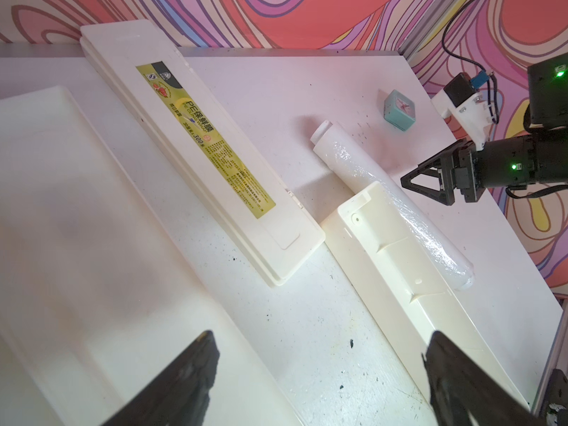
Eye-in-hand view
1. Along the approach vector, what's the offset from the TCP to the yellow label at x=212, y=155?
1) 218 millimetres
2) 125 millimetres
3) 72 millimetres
1)
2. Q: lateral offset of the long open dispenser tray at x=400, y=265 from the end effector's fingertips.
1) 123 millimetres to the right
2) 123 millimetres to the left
1)
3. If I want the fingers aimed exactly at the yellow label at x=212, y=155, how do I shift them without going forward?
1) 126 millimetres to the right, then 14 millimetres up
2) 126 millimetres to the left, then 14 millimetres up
2)
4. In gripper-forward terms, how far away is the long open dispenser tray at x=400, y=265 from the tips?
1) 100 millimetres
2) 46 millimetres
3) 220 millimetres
3)
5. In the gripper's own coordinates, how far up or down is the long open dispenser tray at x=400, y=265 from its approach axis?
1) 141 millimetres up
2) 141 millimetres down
2)
